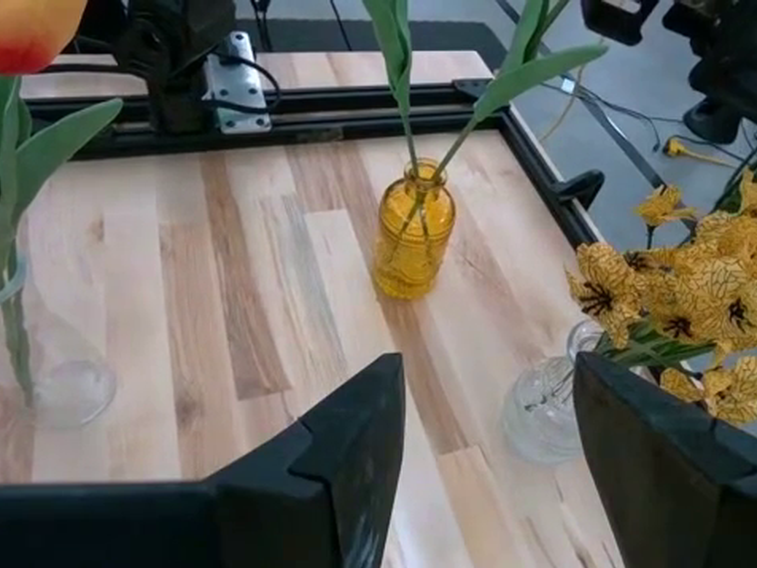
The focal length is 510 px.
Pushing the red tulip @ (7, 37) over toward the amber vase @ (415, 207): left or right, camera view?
Right
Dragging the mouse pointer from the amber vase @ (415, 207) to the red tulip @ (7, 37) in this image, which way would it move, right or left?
Left
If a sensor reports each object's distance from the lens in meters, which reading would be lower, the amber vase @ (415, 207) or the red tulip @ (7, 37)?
The red tulip
